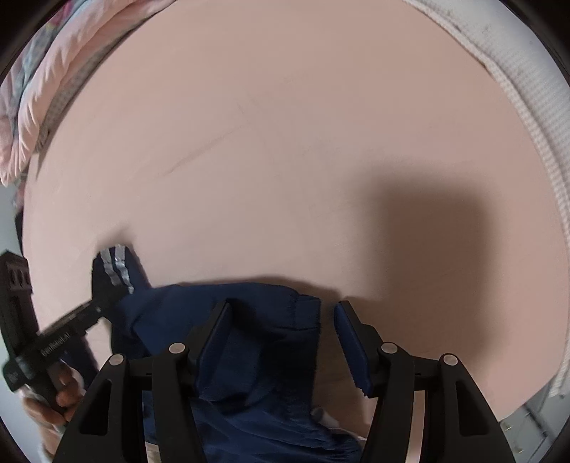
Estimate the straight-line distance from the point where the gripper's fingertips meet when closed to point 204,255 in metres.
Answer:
0.087

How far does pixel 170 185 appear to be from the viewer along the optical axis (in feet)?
0.595

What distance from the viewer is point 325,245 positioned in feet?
0.508

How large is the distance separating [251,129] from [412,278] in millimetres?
170

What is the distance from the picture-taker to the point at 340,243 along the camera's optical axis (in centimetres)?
15.3

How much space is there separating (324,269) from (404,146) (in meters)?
0.112

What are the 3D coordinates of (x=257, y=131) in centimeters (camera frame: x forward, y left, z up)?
(15.8, 2.1, 9.3)

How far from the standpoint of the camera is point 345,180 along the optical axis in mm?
148

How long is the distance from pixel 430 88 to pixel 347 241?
156 mm

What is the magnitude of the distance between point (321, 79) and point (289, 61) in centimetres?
4.0

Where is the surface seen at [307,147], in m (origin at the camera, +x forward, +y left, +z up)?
(0.151, -0.017, 0.074)

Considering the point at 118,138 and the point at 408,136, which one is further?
the point at 118,138

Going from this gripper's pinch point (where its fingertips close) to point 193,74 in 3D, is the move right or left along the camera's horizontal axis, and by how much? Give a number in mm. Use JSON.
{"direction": "left", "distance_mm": 101}

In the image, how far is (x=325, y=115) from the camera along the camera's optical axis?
0.477ft

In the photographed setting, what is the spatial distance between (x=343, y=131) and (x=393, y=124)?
41 mm

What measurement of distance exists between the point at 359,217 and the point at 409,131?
82 mm

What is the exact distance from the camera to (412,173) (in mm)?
135

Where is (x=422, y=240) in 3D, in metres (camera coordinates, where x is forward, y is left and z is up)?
(0.136, -0.100, 0.005)

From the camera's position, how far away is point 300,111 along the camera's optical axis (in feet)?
0.490

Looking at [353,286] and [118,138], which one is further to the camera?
[118,138]

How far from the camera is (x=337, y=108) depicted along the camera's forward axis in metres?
0.143

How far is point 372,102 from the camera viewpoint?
13.6 centimetres

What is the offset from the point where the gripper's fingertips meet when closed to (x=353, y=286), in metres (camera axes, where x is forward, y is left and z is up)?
(0.022, -0.049, 0.009)
